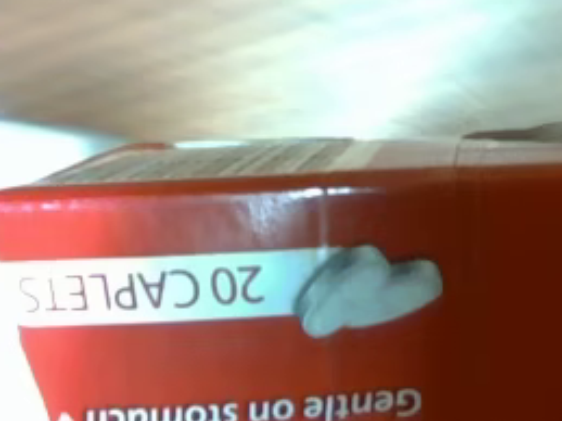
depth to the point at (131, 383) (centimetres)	6.4
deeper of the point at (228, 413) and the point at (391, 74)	point at (391, 74)
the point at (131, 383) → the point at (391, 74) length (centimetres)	17.8
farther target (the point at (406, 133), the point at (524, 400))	point at (406, 133)
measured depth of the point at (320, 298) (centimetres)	5.9
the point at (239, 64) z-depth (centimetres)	23.7
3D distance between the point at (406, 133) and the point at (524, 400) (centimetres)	17.4
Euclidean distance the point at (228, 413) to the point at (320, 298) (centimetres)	1.4
